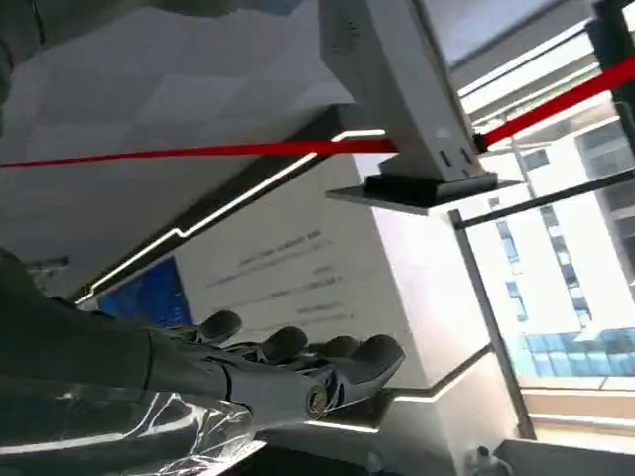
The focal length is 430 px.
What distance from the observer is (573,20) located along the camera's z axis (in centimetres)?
300.3

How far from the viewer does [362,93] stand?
3.962 feet

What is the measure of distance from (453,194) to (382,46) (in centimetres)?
42.8

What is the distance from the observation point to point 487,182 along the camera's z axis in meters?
1.19

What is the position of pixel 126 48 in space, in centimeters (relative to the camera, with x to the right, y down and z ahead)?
(-79.2, -78.8, 171.7)

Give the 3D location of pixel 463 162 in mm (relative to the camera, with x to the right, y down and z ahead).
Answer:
(391, -205, 1188)

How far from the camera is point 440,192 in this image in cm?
103.9

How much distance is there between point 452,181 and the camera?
1.10m

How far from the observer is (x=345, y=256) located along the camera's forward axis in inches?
139.79

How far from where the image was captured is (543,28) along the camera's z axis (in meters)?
3.12

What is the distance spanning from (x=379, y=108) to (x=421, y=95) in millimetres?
116

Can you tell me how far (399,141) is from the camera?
1.15m

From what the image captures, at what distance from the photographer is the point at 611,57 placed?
3001 millimetres

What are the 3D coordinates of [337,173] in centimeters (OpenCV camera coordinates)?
(15.5, -52.5, 349.9)

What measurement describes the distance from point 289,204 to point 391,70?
280.7 centimetres
